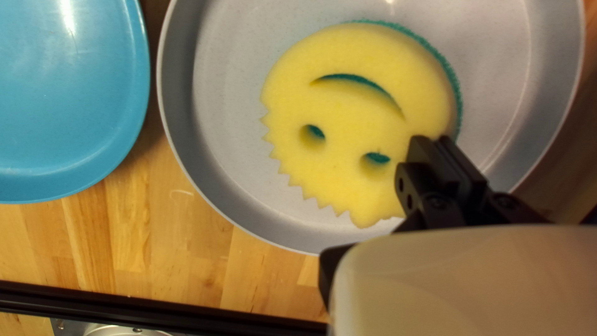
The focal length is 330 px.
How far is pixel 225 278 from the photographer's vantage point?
32.6 centimetres

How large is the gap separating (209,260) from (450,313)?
11.06 inches

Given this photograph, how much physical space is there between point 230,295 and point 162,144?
0.18 metres

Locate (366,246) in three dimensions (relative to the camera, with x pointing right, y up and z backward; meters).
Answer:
(0.017, -0.019, -0.077)

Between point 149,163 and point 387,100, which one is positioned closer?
point 387,100

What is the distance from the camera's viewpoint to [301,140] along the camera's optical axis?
171 millimetres

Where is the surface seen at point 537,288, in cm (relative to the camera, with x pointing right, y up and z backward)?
(4.8, -2.4, -6.5)

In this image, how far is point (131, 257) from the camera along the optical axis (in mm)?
308

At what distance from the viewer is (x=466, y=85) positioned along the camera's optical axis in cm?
21.7

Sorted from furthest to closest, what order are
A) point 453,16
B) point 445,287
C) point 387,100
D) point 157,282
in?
point 157,282 > point 453,16 > point 387,100 > point 445,287

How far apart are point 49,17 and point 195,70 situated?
86mm

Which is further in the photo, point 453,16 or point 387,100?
point 453,16

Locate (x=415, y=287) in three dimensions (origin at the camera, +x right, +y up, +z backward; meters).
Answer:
(0.024, -0.025, -0.067)

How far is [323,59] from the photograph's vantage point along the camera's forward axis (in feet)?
0.48

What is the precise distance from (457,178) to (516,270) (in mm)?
54

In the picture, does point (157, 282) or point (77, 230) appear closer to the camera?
point (77, 230)

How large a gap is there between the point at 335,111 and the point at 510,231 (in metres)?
0.09

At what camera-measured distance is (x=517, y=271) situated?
68 millimetres

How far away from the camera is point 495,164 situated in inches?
9.67

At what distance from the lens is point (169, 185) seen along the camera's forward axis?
0.862ft

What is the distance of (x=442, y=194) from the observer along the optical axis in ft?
0.38

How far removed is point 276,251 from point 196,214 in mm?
80

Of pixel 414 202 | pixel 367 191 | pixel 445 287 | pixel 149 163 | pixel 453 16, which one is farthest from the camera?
pixel 149 163
